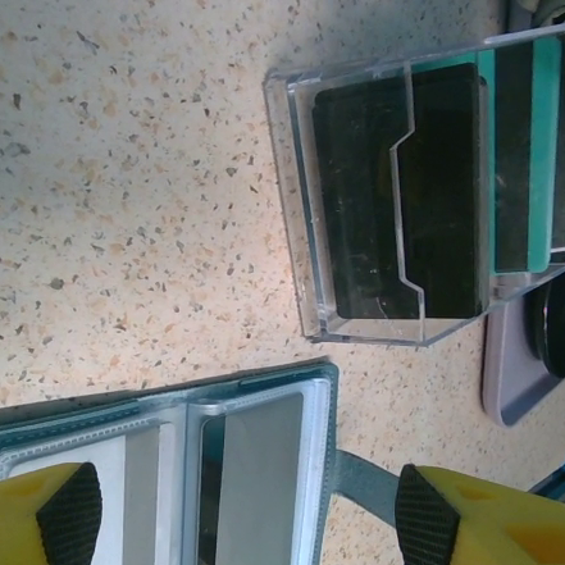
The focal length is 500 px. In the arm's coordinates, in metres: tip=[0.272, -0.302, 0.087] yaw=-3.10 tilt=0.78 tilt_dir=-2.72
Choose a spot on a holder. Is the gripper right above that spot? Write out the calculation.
Holder: at (140, 437)
Spot straight below the gripper: (75, 382)
Gap right in the picture: about 0.016 m
Gap up in the picture: about -0.020 m
Picture right, in the arm's axes = (cos(yaw), sin(yaw)) = (cos(-3.10), sin(-3.10)) = (-0.999, -0.042)
Picture up, in the arm's axes = (-sin(yaw), cos(yaw)) = (0.042, -0.999)
Move = gap right * picture right + gap up * picture up = 0.016 * (-0.999, -0.042) + (-0.020) * (0.042, -0.999) = (-0.017, 0.019) m
Target = tip + move = (0.272, -0.302) + (-0.017, 0.019) = (0.255, -0.283) m
Length of the move = sqrt((-0.017)^2 + 0.019^2) = 0.025 m
Lined up (within 0.02 m)? 0.025 >= 0.02, so no
